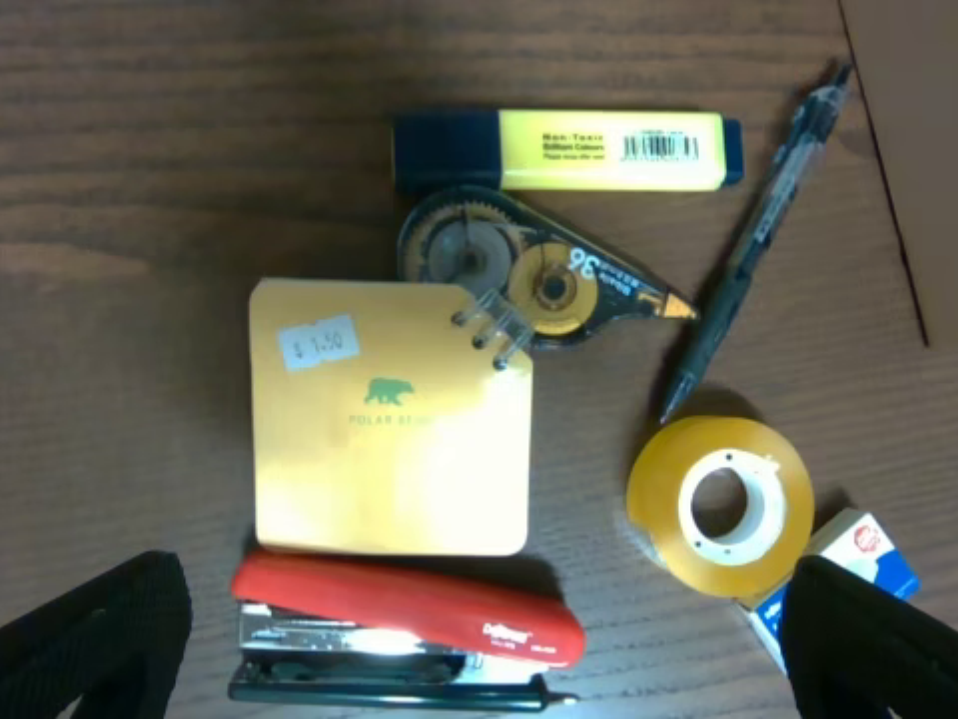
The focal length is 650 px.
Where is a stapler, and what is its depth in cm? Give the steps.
Position in the image: (366, 636)
Endpoints: (239, 625), (584, 647)
Size in the image = sqrt((584 - 239)**2 + (647 - 625)**2) = 346 px
Real size ~ 9.9 cm
Distance = focal length * real size / size in the image = 650 * 9.9 / 346 = 18.6 cm
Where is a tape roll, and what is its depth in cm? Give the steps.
Position in the image: (735, 566)
Endpoints: (664, 562), (785, 440)
Size in the image = sqrt((785 - 664)**2 + (562 - 440)**2) = 172 px
Real size ~ 5.4 cm
Distance = focal length * real size / size in the image = 650 * 5.4 / 172 = 20.4 cm
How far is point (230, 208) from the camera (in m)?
0.204
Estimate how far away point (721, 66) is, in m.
0.227
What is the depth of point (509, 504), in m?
0.191
